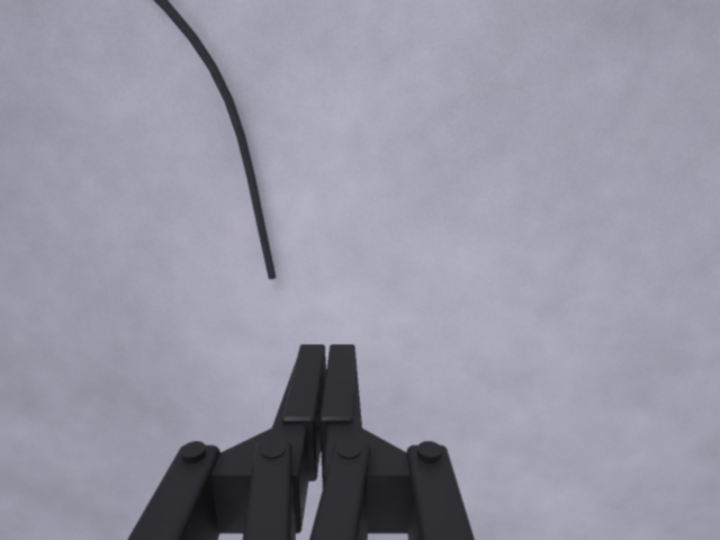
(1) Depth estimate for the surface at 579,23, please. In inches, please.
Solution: 6.4
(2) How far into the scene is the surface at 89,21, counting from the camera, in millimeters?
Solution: 165
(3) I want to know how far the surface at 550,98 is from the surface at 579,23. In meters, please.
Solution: 0.024
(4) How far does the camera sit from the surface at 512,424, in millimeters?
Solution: 244
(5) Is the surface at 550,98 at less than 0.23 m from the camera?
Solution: Yes.
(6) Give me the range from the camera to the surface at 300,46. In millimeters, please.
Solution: 168
